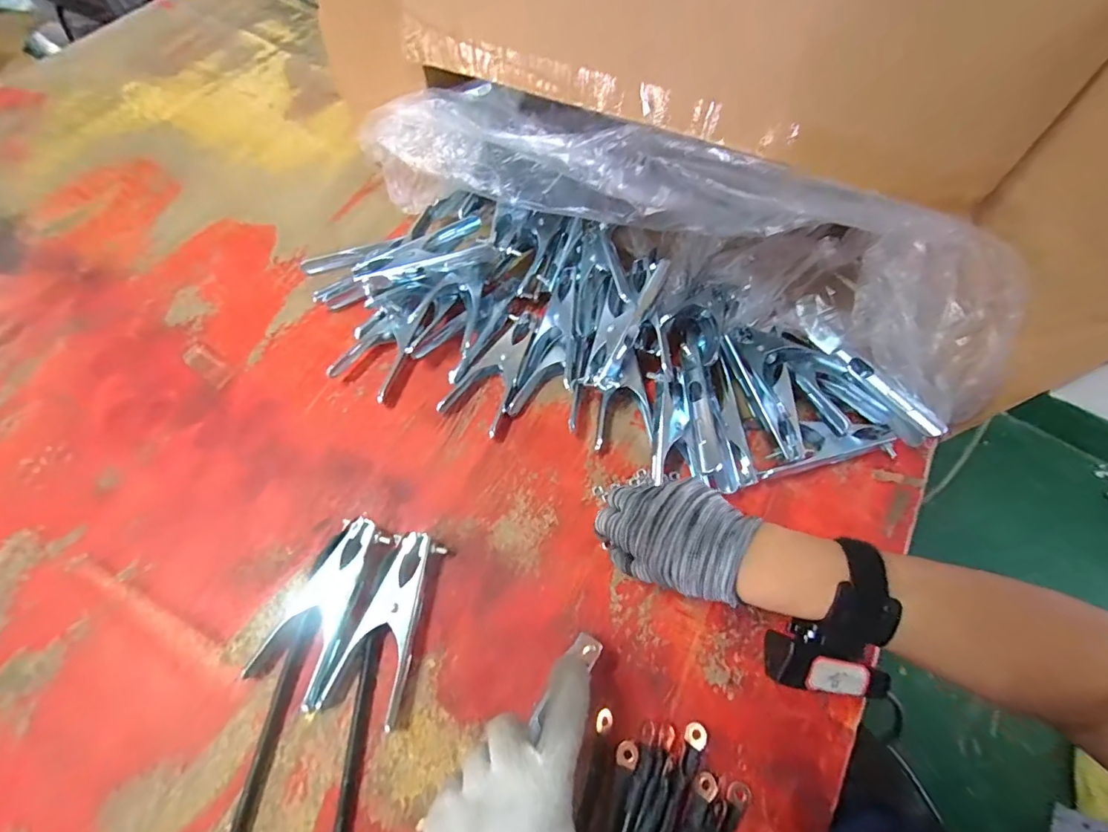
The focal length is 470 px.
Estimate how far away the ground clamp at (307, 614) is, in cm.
37.5
